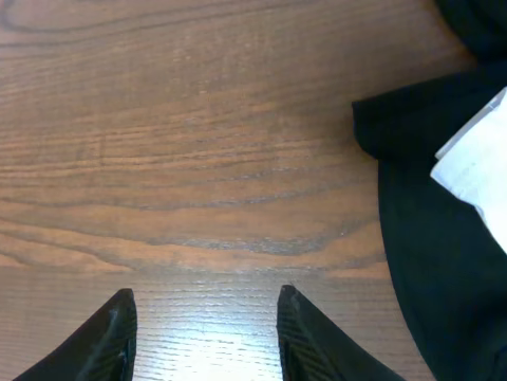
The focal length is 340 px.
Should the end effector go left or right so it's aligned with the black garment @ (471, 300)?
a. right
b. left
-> a.
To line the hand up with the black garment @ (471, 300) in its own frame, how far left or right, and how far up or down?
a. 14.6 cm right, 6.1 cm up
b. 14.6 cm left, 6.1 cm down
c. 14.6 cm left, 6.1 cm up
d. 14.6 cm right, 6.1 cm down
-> d.
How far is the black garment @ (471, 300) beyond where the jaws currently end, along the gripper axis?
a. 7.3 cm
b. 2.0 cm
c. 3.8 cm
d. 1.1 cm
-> a.
